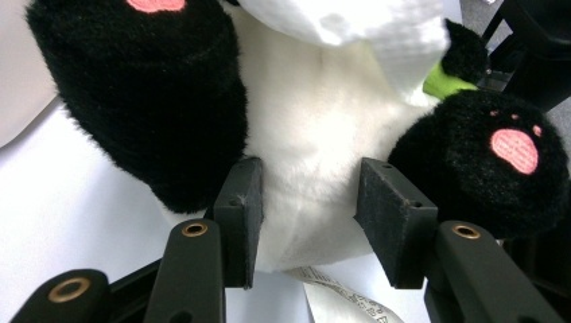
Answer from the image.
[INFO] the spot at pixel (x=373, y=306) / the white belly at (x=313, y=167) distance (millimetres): 104
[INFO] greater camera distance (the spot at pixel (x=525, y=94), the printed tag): spot at pixel (x=525, y=94)
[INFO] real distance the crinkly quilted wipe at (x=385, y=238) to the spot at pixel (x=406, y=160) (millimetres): No crinkly quilted wipe visible.
